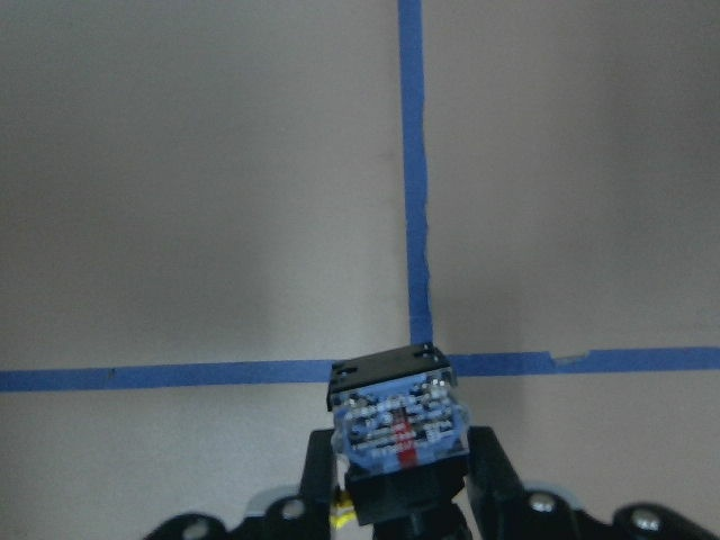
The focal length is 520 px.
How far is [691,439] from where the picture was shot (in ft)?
0.647

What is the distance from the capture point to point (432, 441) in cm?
13.7

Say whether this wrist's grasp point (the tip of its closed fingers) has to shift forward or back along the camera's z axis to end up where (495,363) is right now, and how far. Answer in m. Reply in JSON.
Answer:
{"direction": "forward", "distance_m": 0.040}

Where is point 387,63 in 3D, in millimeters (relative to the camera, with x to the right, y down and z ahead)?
(10, -79, 197)

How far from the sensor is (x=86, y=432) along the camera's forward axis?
0.212m

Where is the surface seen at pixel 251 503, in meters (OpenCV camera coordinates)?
(-0.044, 0.092, 0.208)

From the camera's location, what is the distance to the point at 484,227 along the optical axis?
19.8cm

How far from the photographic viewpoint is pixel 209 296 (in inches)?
8.10

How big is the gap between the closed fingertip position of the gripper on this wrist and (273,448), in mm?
67

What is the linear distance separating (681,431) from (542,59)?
150mm

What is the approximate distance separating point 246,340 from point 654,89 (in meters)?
0.180

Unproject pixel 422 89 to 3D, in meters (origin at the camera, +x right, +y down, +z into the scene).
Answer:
(0.023, -0.069, 0.197)

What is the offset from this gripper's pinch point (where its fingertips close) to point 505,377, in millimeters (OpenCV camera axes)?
(43, -17, 40)

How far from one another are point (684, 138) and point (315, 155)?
0.137 meters

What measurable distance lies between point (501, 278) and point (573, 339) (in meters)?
0.036

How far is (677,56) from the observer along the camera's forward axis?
0.625 ft

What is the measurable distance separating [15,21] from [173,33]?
6.5 cm

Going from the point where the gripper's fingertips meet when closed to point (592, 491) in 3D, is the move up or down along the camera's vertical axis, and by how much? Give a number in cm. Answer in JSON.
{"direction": "down", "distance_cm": 2.7}

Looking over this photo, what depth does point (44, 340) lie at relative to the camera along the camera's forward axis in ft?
0.692

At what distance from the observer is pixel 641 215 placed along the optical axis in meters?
0.194

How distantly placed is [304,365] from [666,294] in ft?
0.459

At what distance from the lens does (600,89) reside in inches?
7.59
